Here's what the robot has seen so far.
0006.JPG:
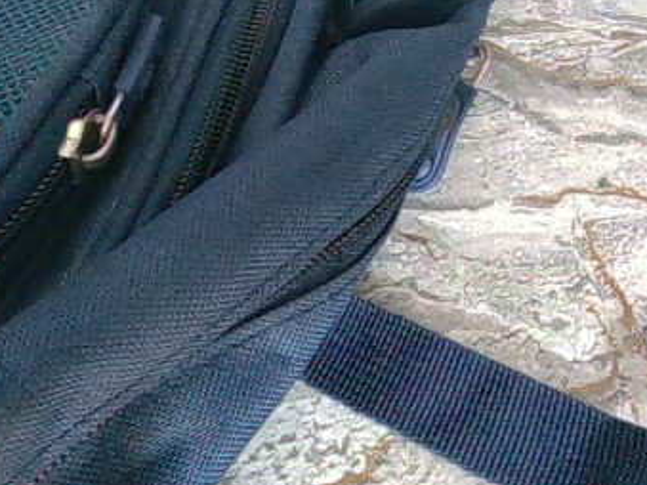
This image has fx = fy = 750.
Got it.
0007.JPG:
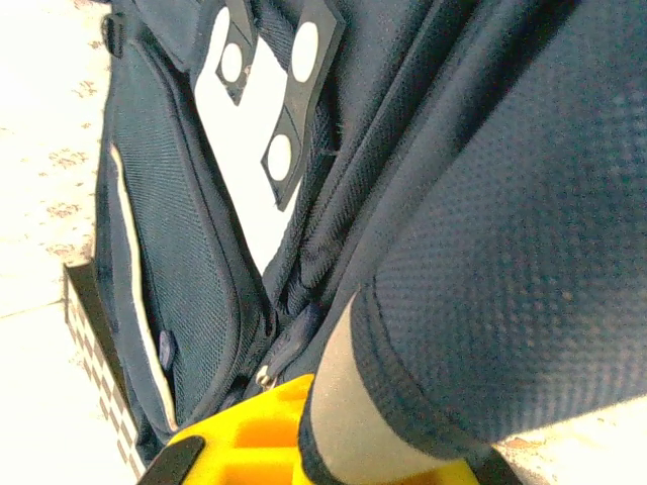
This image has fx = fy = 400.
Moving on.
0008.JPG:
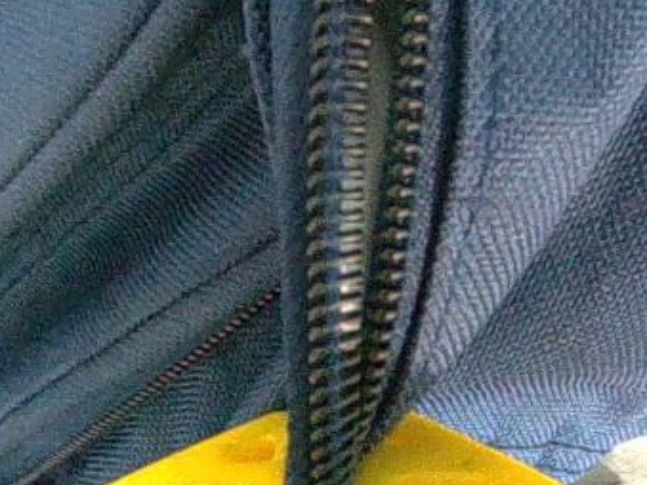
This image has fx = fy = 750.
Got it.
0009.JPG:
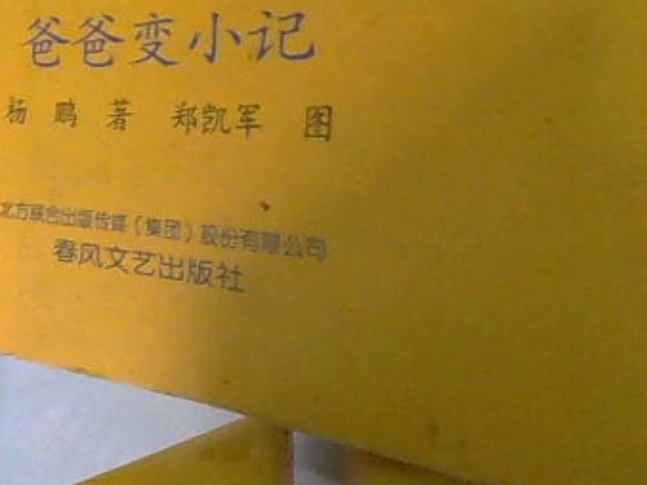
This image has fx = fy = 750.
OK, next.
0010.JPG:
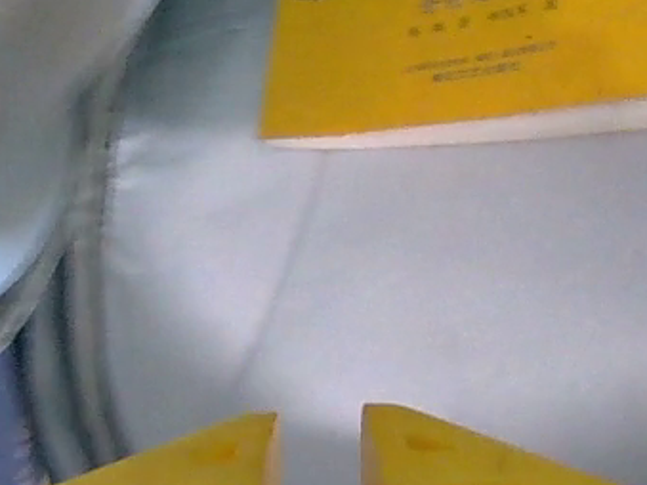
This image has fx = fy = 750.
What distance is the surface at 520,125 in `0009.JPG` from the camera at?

Somewhere near 64 mm.

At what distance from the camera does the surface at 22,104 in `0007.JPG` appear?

Roughly 362 mm.

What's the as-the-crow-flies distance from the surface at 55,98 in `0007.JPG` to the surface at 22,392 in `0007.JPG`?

approx 578 mm

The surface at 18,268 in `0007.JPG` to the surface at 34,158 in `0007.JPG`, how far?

About 237 mm.

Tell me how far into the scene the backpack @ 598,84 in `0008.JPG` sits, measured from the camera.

It's roughly 73 mm from the lens.

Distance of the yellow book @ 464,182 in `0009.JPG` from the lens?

Close to 67 mm.

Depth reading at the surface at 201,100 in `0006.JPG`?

Depth: 141 mm.

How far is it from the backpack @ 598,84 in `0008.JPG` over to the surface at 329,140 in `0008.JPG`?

It's about 28 mm.

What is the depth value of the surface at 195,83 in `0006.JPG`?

About 143 mm from the camera.

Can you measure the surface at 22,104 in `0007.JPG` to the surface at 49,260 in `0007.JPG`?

About 307 mm, straight-line.

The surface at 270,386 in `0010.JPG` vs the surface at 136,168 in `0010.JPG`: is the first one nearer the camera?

yes

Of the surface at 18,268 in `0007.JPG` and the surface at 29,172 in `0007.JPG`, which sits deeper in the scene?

The surface at 18,268 in `0007.JPG` is the more distant one.

